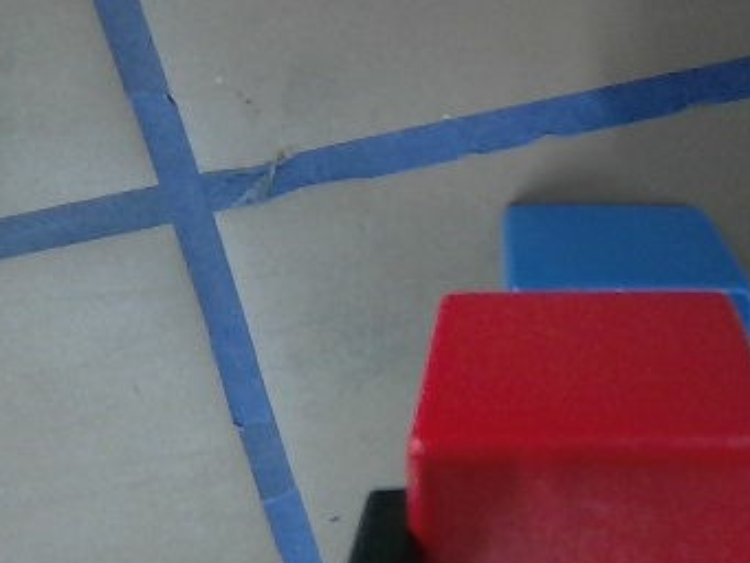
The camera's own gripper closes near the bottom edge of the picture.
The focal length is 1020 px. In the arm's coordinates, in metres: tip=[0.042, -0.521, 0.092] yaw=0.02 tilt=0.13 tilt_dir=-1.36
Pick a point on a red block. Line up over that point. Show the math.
Red block: pixel (601, 443)
Spot straight below the gripper: (590, 541)
Gap right in the picture ≈ 0.000 m
Gap up in the picture ≈ 0.030 m
Picture right, in the arm's axes = (cos(yaw), sin(yaw)) = (cos(0.02), sin(0.02)) = (1.000, 0.020)
Picture up, in the arm's axes = (-sin(yaw), cos(yaw)) = (-0.020, 1.000)
Move = gap right × picture right + gap up × picture up = 0.000 × (1.000, 0.020) + 0.030 × (-0.020, 1.000) = (-0.001, 0.030) m
Goal = tip + move = (0.042, -0.521) + (-0.001, 0.030) = (0.041, -0.491) m
Distance to move = √((-0.001)² + 0.030²) = 0.030 m
Lined up before moving (within 0.02 m)? 0.030 ≥ 0.02, so no
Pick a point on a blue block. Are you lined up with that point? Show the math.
Blue block: pixel (561, 245)
Spot straight below the gripper: (590, 541)
Gap right in the picture ≈ 0.001 m
Gap up in the picture ≈ 0.027 m
Picture right, in the arm's axes = (cos(yaw), sin(yaw)) = (cos(0.02), sin(0.02)) = (1.000, 0.020)
Picture up, in the arm's axes = (-sin(yaw), cos(yaw)) = (-0.020, 1.000)
Move = gap right × picture right + gap up × picture up = 0.001 × (1.000, 0.020) + 0.027 × (-0.020, 1.000) = (0.000, 0.027) m
Goal = tip + move = (0.042, -0.521) + (0.000, 0.027) = (0.042, -0.494) m
Distance to move = √(0.000² + 0.027²) = 0.027 m
Lined up (within 0.02 m)? 0.027 ≥ 0.02, so no
